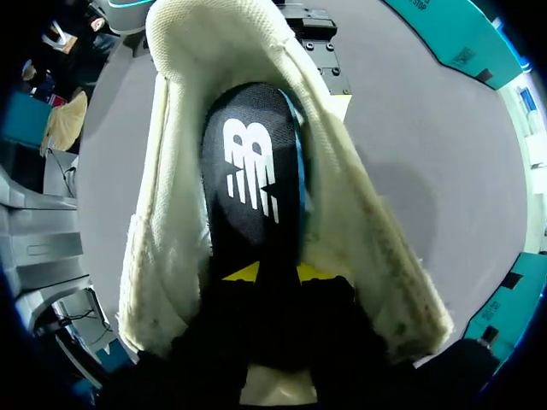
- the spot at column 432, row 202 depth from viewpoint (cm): 12.2
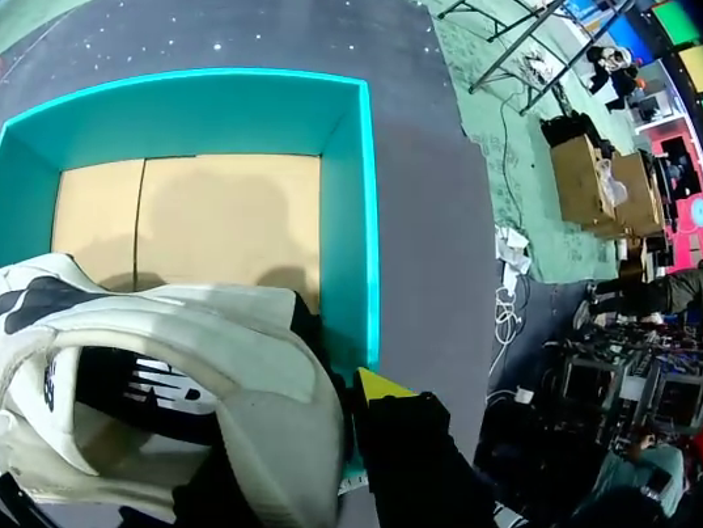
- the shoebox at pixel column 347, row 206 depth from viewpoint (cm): 20.9
